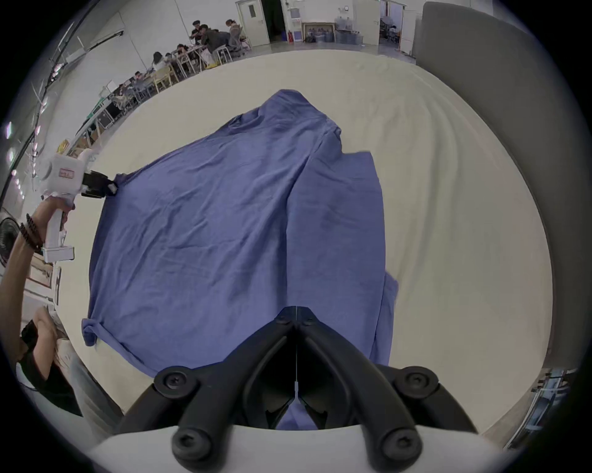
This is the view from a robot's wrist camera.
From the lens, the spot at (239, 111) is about 31.2 cm away.
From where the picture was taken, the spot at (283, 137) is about 25.3 cm away.
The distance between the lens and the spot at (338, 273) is 16.8 cm.
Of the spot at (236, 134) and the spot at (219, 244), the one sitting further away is the spot at (236, 134).
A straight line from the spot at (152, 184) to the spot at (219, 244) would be 23.1 cm long.
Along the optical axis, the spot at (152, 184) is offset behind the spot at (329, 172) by 4.4 cm.
